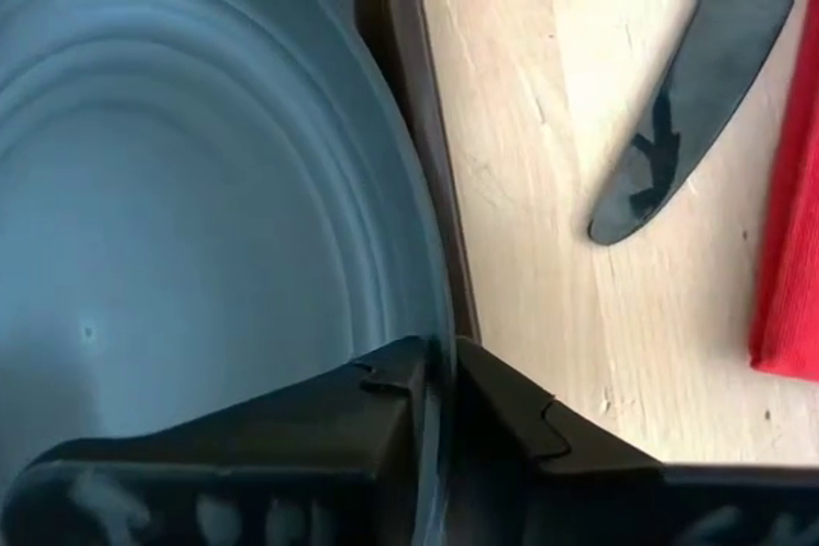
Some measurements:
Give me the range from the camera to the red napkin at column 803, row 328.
Its depth is about 12.0 cm.
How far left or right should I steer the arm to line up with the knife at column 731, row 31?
My estimate is 8.2 cm right.
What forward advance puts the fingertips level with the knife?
Around 4.3 cm to go.
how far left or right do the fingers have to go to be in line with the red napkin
About 9.5 cm right, I think.
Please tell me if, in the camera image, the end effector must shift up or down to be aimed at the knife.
Camera frame says up.
